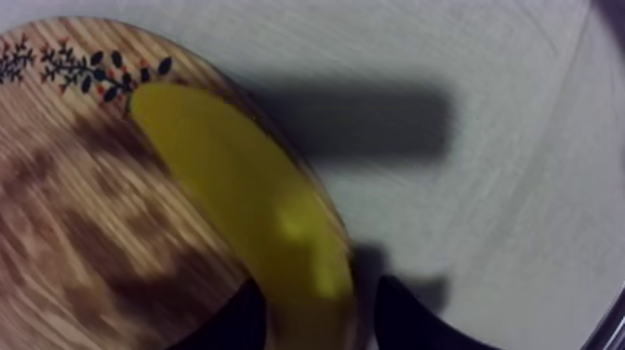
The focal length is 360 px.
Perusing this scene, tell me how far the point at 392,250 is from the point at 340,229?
30 millimetres

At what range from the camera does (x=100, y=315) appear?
0.567ft

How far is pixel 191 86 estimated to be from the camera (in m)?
0.140

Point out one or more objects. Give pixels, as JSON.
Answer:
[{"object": "banana", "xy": [251, 195]}]

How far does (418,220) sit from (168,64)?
13.5 cm

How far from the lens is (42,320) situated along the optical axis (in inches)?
6.78

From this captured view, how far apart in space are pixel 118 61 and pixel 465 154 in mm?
166

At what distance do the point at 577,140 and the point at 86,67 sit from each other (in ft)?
0.843

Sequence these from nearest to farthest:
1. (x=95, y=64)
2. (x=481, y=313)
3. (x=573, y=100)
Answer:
(x=95, y=64), (x=573, y=100), (x=481, y=313)

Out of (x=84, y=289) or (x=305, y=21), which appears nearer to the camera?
(x=305, y=21)

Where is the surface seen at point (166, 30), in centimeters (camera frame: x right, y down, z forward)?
(-6.7, -6.8, 14.7)

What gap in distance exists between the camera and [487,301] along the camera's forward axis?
0.182 meters

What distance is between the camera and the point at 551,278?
0.594ft

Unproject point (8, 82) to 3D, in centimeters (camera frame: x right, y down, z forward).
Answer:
(-16.1, -5.1, 13.5)

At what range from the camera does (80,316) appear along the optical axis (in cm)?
17.3

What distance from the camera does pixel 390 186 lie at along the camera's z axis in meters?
0.165

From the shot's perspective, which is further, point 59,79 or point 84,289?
point 84,289

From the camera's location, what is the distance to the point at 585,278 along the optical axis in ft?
0.601
